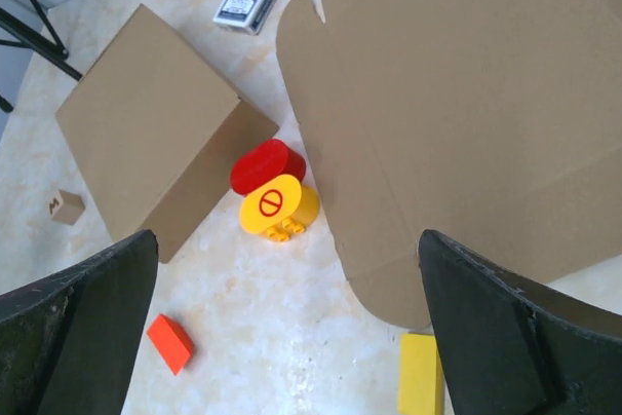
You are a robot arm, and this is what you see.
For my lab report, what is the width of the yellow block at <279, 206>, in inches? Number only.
2.5
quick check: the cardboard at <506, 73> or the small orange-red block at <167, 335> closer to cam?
cardboard
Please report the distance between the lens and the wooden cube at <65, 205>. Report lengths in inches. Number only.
21.4
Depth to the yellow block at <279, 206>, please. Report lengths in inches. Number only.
14.2
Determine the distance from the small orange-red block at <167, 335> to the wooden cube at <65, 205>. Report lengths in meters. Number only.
0.248
